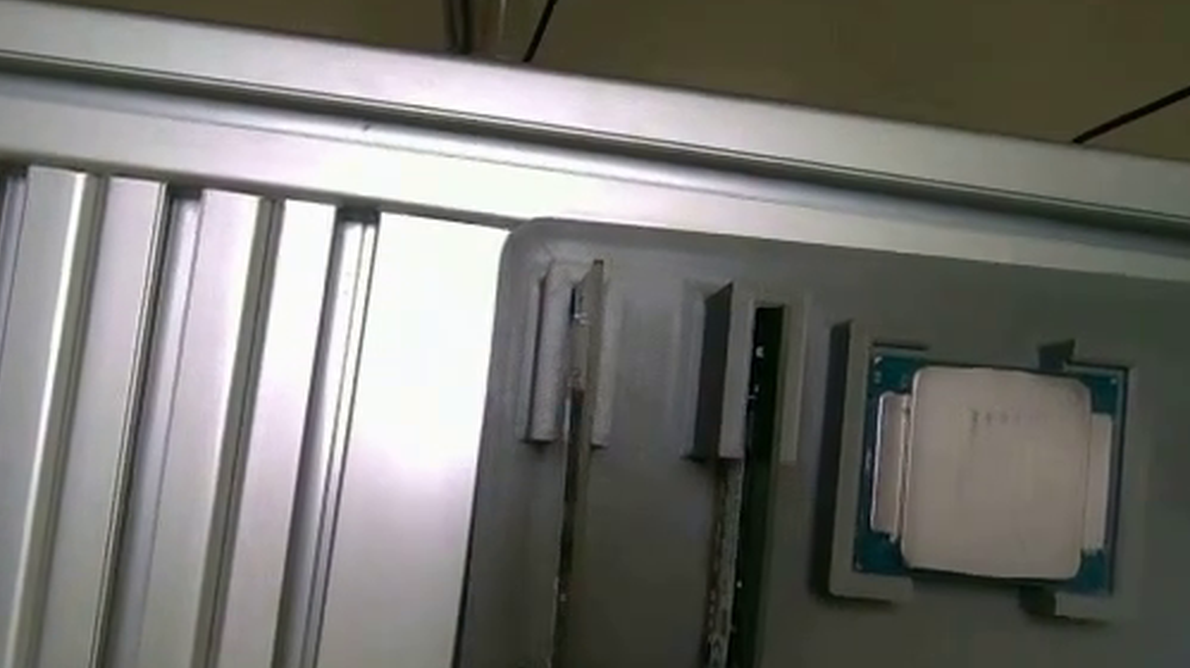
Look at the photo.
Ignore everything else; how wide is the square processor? About 5.2cm.
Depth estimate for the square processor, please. About 19.1cm.
